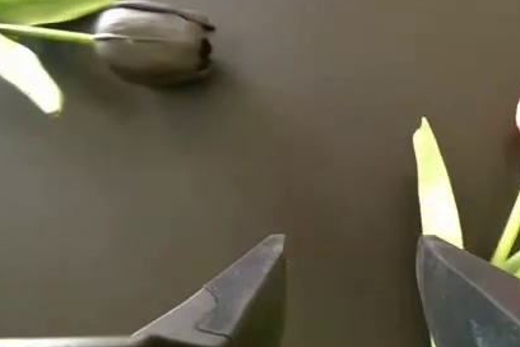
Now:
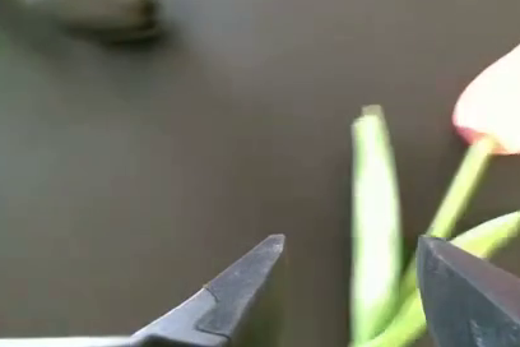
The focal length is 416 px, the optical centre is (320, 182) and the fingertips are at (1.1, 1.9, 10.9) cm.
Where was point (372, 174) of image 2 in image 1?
[431, 184]
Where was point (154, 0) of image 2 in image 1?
[209, 41]
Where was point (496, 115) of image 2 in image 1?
out of view
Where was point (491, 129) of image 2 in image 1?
out of view
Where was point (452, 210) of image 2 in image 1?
out of view
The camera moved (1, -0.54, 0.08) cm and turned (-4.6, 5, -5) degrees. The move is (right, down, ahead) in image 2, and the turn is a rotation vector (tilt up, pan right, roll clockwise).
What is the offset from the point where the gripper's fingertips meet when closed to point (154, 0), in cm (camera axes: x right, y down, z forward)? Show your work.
Match in image 1: (209, 41)
Lens distortion: small
Corrected for the turn = (209, 41) rotated by (4.6, -5, 5) degrees = (180, -13)
Parallax in x = 180 - 154 = 26 px
Pixels from centre = 180 - 320 = -140 px
Depth = (focal length * move right - pixels from centre * move ahead) / parallax = (416 * 1 - (-140) * 0.08) / 26 = (416 - (-11.2)) / 26 = 427.2 / 26 = 16.4 cm
Right of the camera = (x - centre x) * depth / focal length = (154 - 320) * 16.4 / 416 = -6.5 cm
Down from the camera = (y - centre y) * depth / focal length = (0 - 182) * 16.4 / 416 = -7.2 cm
Offset = (right, down, depth) - fingertips = (-6.5, -7.2, 16.4) - (1.1, 1.9, 10.9) = (-7.6, -9.1, 5.5) cm
If I closed now, would that point be between the fingertips? no
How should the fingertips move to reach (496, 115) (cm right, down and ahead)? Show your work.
Match in image 1: out of view, so can't triangulate
Depth: about 15.6 cm
Right of the camera = (x - centre x) * depth / focal length = (496 - 320) * 15.6 / 416 = 6.6 cm
Down from the camera = (y - centre y) * depth / focal length = (115 - 182) * 15.6 / 416 = -2.5 cm
Offset = (right, down, depth) - fingertips = (6.6, -2.5, 15.6) - (1.1, 1.9, 10.9) = (5.5, -4.4, 4.7) cm
If I closed now, would that point be between the fingertips? no
